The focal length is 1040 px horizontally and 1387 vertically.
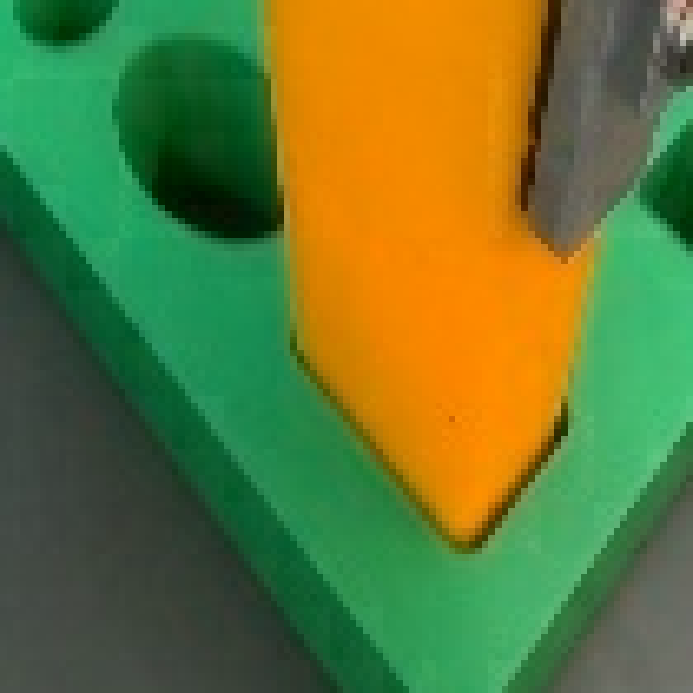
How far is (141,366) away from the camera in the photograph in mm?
242

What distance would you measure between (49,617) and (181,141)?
100mm

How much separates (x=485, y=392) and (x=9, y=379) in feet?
0.52

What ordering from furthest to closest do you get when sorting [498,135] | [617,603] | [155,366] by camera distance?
[617,603]
[155,366]
[498,135]

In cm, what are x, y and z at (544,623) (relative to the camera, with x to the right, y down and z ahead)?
(3.8, 3.9, 19.8)

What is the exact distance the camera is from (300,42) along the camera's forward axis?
0.501ft

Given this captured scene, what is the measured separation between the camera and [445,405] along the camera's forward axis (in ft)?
0.58

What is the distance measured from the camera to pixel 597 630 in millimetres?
250

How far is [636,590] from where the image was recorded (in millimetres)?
254

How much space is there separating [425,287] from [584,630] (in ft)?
0.38

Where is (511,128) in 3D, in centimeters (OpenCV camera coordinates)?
(2.1, -2.0, 12.7)

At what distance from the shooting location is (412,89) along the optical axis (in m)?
0.14

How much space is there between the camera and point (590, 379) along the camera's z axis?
21.9 cm

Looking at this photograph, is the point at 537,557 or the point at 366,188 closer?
the point at 366,188

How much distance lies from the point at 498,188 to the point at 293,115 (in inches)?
1.71

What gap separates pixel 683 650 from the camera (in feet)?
0.81

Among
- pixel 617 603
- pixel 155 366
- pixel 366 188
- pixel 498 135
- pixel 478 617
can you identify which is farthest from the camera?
pixel 617 603

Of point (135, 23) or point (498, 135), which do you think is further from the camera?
point (135, 23)

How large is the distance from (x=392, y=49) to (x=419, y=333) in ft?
0.15

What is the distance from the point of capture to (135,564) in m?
0.26

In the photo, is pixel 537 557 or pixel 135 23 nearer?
pixel 537 557

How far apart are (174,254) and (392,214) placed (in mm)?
89

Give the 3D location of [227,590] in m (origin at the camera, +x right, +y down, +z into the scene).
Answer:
(-0.029, 0.044, 0.256)
